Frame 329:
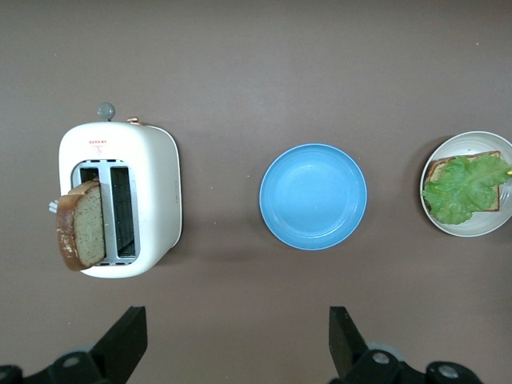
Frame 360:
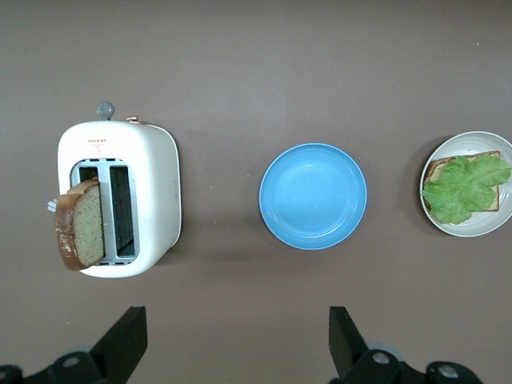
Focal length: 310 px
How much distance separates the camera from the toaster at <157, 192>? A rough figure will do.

0.44 m

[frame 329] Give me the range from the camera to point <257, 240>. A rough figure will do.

0.61 m

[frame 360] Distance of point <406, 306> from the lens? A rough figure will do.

0.63 m

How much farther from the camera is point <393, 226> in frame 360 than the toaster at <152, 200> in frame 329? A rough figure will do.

0.17 m

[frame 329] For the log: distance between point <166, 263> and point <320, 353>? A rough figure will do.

0.37 m

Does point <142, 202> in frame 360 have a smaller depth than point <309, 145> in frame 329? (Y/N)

Y

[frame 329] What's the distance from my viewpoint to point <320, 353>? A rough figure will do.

0.64 m

